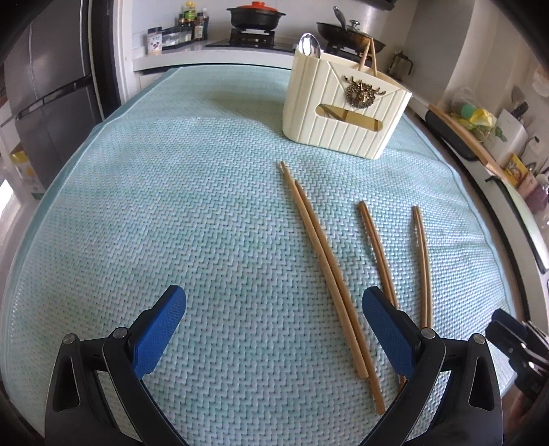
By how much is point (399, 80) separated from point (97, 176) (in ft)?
4.508

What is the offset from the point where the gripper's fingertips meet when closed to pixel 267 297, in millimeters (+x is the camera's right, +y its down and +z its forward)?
(-4, 17, 21)

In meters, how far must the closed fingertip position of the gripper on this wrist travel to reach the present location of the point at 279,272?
0.035

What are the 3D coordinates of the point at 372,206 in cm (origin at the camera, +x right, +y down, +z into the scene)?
(11.5, -2.4, 22.4)

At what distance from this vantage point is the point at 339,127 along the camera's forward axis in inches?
9.84

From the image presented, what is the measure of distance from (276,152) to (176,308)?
0.219 m

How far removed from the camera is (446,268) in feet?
0.629

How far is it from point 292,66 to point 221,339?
1.098 ft

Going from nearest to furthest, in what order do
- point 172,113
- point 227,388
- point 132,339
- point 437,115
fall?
point 132,339 → point 227,388 → point 172,113 → point 437,115

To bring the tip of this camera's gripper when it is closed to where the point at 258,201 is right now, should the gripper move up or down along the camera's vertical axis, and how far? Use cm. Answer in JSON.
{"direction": "up", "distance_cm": 6.0}

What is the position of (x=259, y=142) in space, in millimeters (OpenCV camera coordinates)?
(-17, -113, 266)

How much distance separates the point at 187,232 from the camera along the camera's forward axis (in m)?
0.174

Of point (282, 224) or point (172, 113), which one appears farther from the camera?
point (172, 113)

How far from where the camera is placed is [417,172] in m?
0.305

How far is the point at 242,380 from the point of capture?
11.2 centimetres

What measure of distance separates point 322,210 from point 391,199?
4.24 inches

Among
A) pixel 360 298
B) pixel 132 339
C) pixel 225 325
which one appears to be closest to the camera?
pixel 132 339

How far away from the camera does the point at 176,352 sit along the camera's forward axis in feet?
0.382

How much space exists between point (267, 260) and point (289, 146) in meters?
0.172

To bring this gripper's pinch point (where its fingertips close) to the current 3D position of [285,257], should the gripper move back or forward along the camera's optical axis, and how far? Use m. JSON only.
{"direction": "forward", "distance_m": 0.043}

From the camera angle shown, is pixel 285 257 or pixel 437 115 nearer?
pixel 285 257

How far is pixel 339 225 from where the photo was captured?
200 mm

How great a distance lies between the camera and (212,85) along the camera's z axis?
38.7 cm

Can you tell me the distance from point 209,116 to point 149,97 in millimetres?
201

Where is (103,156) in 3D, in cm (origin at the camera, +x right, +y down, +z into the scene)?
(-24.0, -10.1, 21.6)

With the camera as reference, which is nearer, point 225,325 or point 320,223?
point 225,325

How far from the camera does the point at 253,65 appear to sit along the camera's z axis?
0.527m
